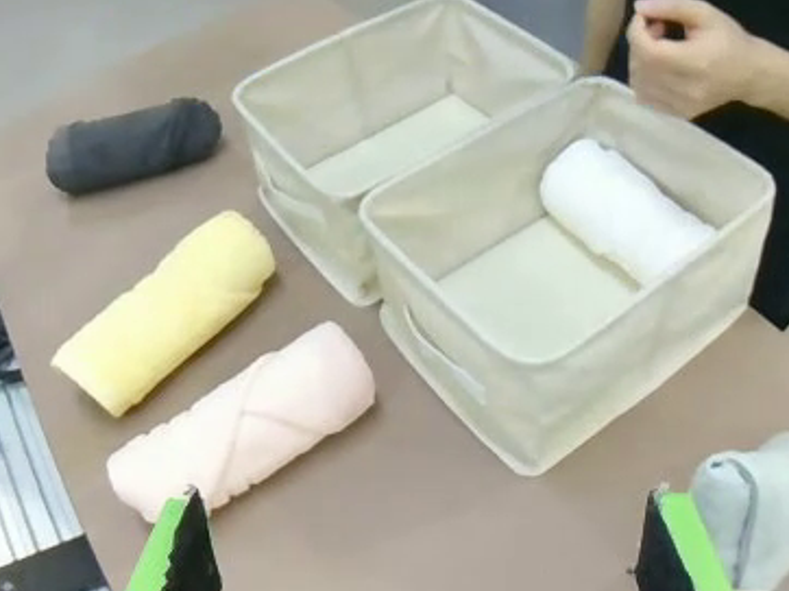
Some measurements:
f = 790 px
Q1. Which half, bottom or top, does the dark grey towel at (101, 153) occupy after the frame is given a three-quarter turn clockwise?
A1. bottom

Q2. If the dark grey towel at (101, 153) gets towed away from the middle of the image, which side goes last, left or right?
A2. right

